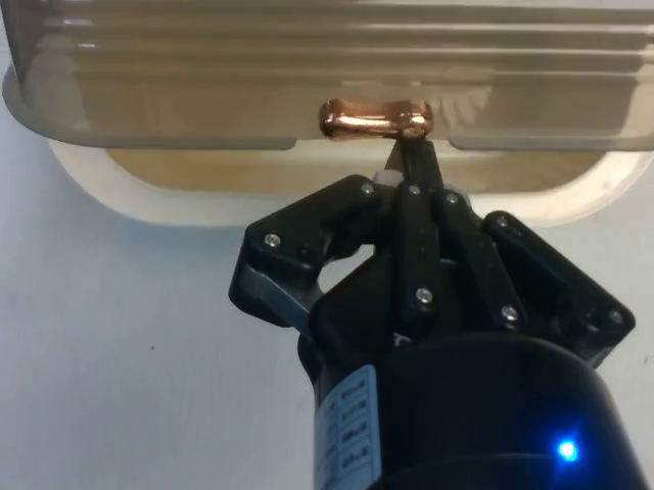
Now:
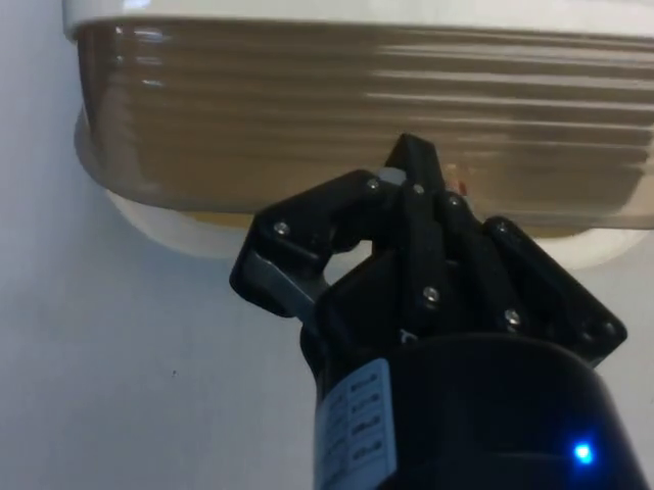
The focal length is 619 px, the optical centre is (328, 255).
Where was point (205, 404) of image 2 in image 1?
[186, 378]
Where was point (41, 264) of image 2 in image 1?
[8, 240]
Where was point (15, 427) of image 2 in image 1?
out of view
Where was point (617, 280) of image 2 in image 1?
[604, 238]
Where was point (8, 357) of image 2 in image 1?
out of view
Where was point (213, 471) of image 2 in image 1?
[196, 443]
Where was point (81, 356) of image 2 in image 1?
[55, 333]
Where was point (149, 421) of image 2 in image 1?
[129, 396]
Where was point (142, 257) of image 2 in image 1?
[112, 230]
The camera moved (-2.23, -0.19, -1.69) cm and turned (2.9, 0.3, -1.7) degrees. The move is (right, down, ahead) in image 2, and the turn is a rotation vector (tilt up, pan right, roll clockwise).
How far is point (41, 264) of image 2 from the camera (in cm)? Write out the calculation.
Same point in image 1: (8, 240)
Lens distortion: small
Without the rotation = (8, 240) rotated by (-2.9, -0.3, 1.7) degrees = (4, 262)
Shift in x = 4 − 41 = -37 px
Pixels from centre = 4 − 328 = -324 px
Depth = (focal length × move right − pixels from centre × move ahead) ÷ shift = (619 × (-2.23) − (-324) × (-1.69)) ÷ (-37) = (-1380.37 − 547.56) ÷ (-37) = -1927.93 ÷ (-37) = 52.1 cm
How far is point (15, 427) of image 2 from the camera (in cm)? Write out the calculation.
Same point in image 1: out of view, so can't triangulate
Depth ≈ 56.2 cm
